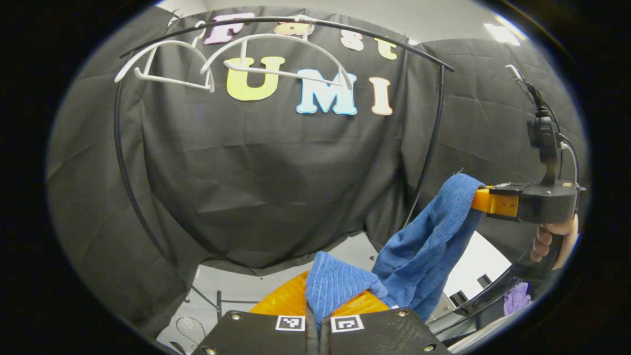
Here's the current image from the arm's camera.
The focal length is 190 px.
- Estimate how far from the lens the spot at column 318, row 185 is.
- 90.2 centimetres.
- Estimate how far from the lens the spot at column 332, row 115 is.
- 81.1 centimetres.
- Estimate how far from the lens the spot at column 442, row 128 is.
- 84.4 centimetres.
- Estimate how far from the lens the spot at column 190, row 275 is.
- 82.7 centimetres.
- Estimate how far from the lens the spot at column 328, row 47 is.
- 76.0 centimetres.
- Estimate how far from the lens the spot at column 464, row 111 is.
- 80.5 centimetres.
